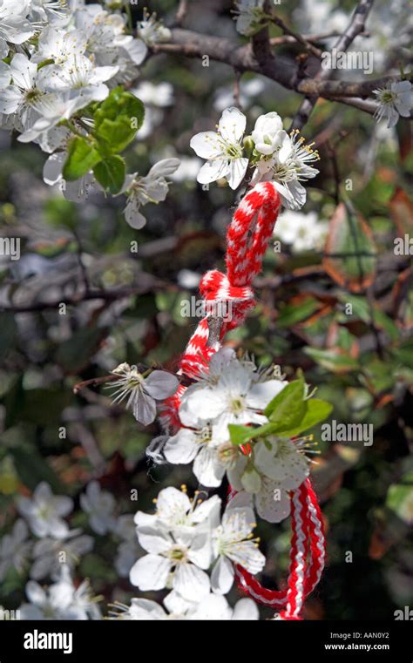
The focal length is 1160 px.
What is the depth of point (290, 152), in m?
0.380
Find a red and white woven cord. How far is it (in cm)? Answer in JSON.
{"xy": [198, 360], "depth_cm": 36.7}
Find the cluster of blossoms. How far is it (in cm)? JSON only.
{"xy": [215, 443], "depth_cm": 34.5}
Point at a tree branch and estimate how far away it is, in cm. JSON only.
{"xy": [273, 66], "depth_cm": 46.3}
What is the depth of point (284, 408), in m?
0.339
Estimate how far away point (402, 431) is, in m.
0.579
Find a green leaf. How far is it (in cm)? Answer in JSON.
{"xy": [349, 251], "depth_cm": 58.6}
